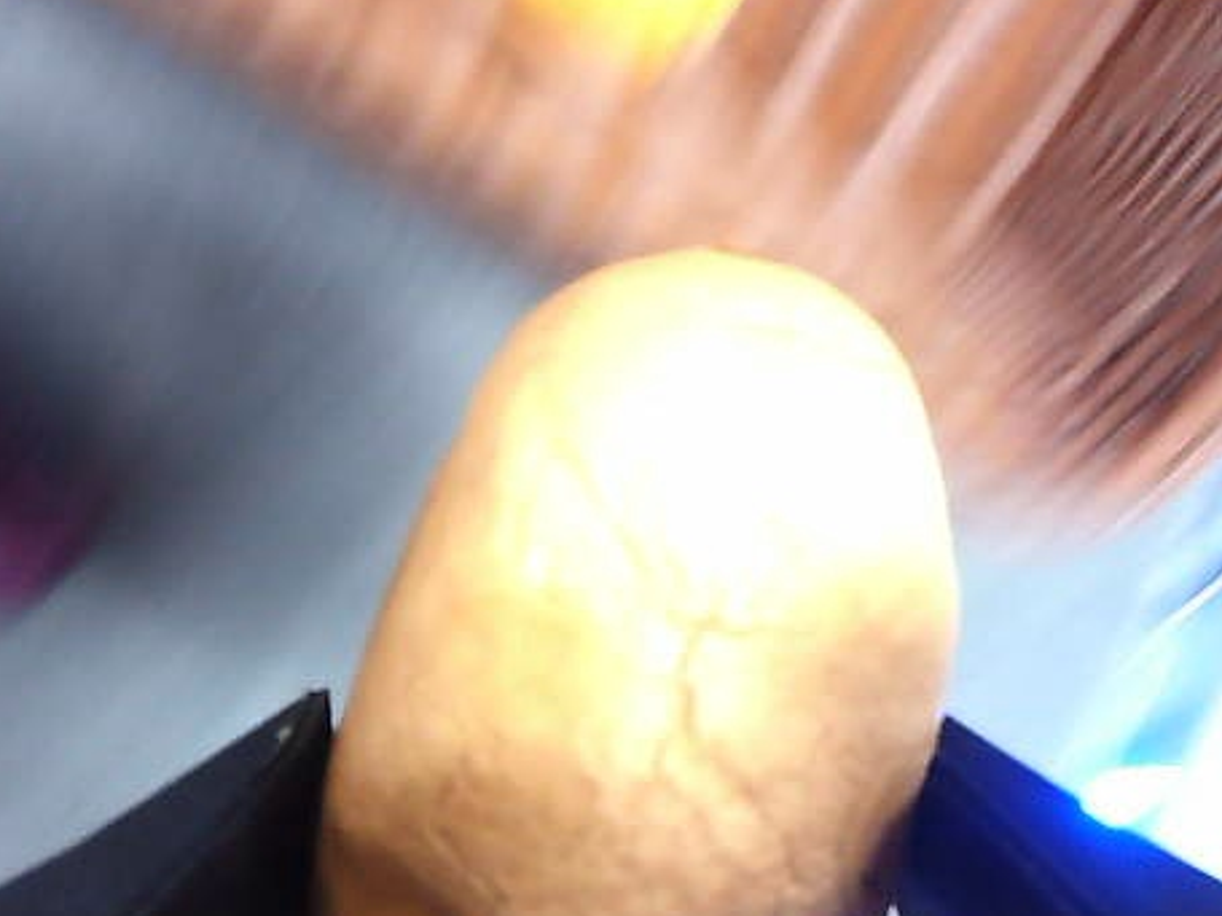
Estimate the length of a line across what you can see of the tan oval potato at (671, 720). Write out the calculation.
True size ~ 5.7 cm
Endpoints: (375, 635), (915, 791)
Size in the image = sqrt((915 - 375)**2 + (791 - 635)**2) = 562 px
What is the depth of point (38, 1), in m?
0.278
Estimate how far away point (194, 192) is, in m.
0.279
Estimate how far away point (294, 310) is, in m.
0.279
